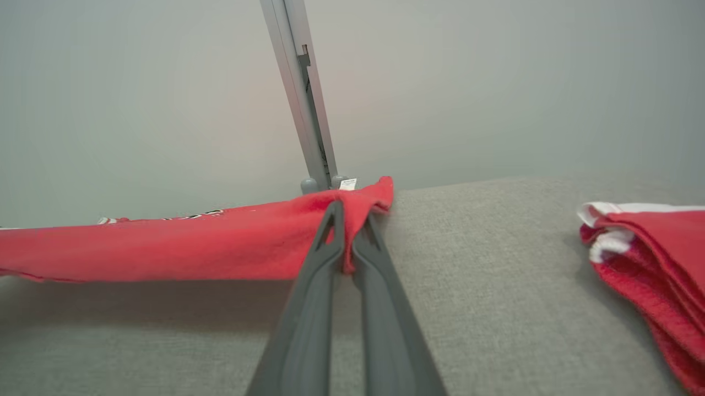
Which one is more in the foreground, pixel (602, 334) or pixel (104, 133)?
Pixel (602, 334).

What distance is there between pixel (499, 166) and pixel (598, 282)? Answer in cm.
43.5 cm.

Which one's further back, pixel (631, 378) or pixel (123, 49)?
Pixel (123, 49).

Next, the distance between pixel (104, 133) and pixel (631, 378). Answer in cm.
82.1 cm.

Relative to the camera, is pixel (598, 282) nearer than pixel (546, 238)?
Yes.

